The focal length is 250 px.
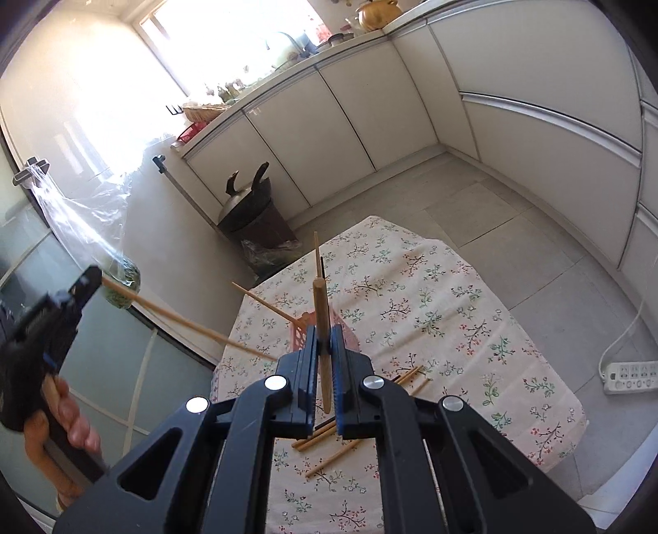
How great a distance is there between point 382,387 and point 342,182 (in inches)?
51.49

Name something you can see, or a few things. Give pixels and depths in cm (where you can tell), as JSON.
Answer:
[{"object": "pink holder", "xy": [306, 325]}, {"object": "power strip", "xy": [629, 376]}, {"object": "dark bin", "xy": [251, 206], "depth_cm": 100.3}, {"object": "floral cloth", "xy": [432, 312], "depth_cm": 38.2}]

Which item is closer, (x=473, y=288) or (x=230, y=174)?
(x=473, y=288)

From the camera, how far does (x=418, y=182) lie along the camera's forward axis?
45.34 inches

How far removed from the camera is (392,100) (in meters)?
1.003

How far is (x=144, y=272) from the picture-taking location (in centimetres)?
62.7

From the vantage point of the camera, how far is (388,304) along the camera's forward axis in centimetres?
45.2

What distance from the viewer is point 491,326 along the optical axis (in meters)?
0.311

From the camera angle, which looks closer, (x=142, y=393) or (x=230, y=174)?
(x=142, y=393)

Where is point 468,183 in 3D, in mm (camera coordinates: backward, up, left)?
(-949, 392, -638)

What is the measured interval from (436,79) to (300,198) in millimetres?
914

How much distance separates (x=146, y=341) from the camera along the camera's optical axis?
0.465m

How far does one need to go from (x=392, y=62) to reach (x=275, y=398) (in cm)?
135.3

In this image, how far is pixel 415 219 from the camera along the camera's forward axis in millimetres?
983

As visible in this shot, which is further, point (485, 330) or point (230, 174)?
point (230, 174)

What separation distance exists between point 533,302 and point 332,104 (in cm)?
113.0

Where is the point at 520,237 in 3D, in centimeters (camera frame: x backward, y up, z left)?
(-64.0, 11.3, -64.1)

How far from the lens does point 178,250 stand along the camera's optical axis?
825 mm
